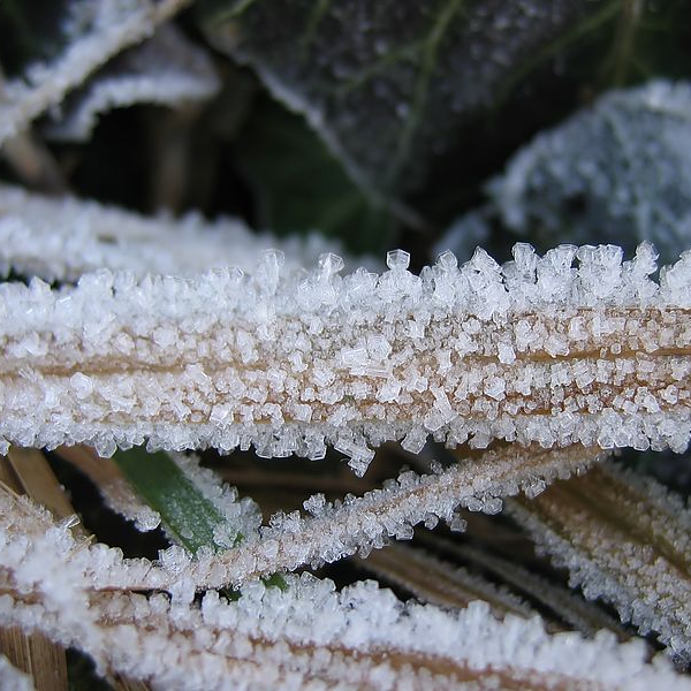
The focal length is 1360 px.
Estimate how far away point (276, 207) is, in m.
0.148
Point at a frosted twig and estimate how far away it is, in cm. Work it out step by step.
Position in the image: (367, 517)
Edges: (101, 583), (595, 452)
Apparent span = √((595 − 101)² + (583 − 452)²) = 511 px
Actual span ≈ 3.9 cm
Depth = focal length × actual span ÷ apparent span = 1360 × 3.9 ÷ 511 = 10.4 cm
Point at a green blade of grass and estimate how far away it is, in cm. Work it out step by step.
Position in the image: (173, 499)
Edges: (126, 450), (221, 548)
Apparent span = √((221 − 126)² + (548 − 450)²) = 136 px
Actual span ≈ 1.0 cm
Depth = focal length × actual span ÷ apparent span = 1360 × 1.0 ÷ 136 = 10.0 cm
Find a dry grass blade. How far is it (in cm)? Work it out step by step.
Position in the image: (540, 591)
Edges: (427, 536), (630, 637)
Apparent span = √((630 − 427)² + (637 − 536)²) = 227 px
Actual span ≈ 1.8 cm
Depth = focal length × actual span ÷ apparent span = 1360 × 1.8 ÷ 227 = 10.8 cm
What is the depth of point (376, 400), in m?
0.101
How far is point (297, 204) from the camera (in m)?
0.149
